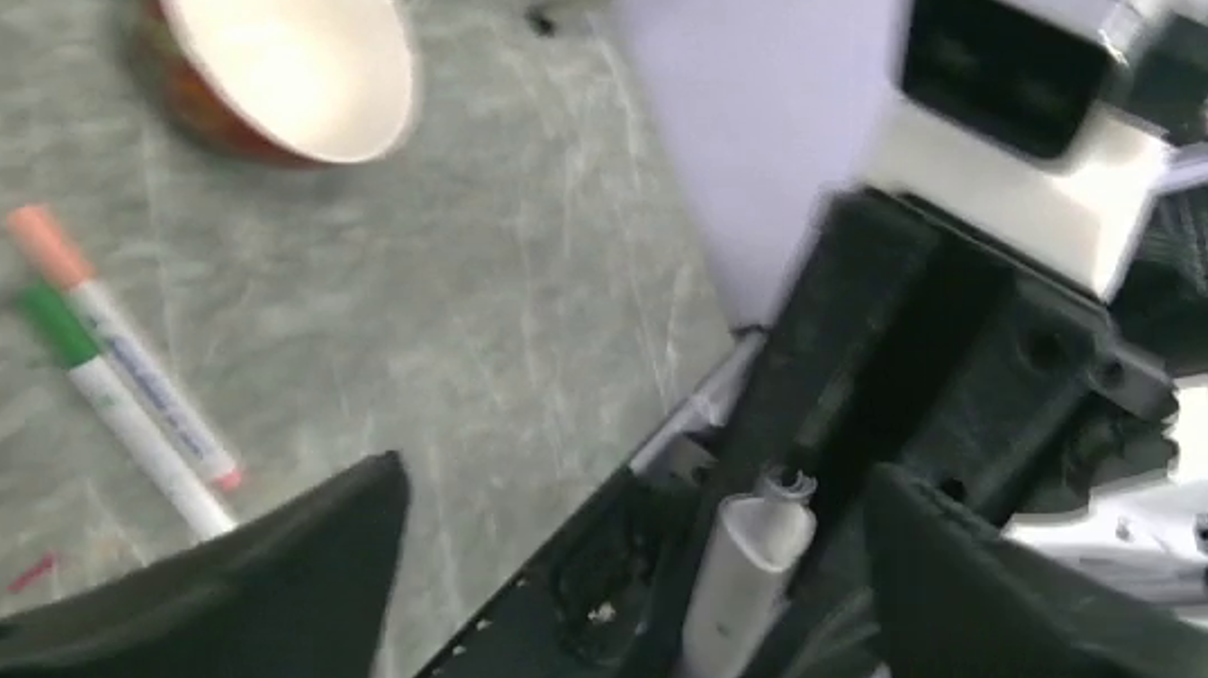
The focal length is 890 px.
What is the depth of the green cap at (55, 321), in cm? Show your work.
Physical size ≈ 3.0 cm
Edges: (29, 287), (85, 361)
Size in the image = √((85 - 29)² + (361 - 287)²) = 93 px
Depth = focal length × physical size / size in the image = 890 × 3.0 / 93 = 28.7 cm
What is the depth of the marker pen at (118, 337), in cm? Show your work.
Physical size ≈ 12.2 cm
Edges: (19, 209), (234, 487)
Size in the image = √((234 - 19)² + (487 - 209)²) = 351 px
Depth = focal length × physical size / size in the image = 890 × 12.2 / 351 = 30.9 cm
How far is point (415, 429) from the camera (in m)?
0.440
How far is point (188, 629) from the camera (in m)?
0.082
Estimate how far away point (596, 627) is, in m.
0.514
